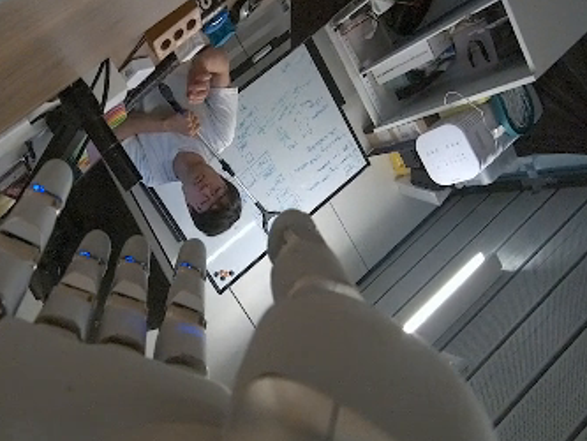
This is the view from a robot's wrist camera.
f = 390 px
Prompt: In terms of depth, which comes first from the camera: the point at (473, 216) or the point at (29, 67)?
Response: The point at (29, 67).

Prompt: In terms of depth, which comes first from the camera: the point at (439, 242) or the point at (443, 154)?
Response: The point at (443, 154).

Prompt: In terms of depth, which comes first from the camera: the point at (295, 82) or the point at (464, 196)?
Response: The point at (295, 82).

Prompt: Judging from the image, how far is the point at (473, 216) from the point at (29, 67)? Roughly is fine.
Response: Roughly 2.8 meters.

Prompt: dist the point at (538, 288) to the point at (295, 82)? Roughly is fine.
Response: Roughly 1.5 meters.

Prompt: More than 1.3 meters between the camera and the point at (538, 288)? Yes or no?
Response: Yes.

Prompt: Tell me how far it is between the point at (439, 242) and the point at (443, 154). Roughly is fine.
Response: Roughly 0.6 meters.

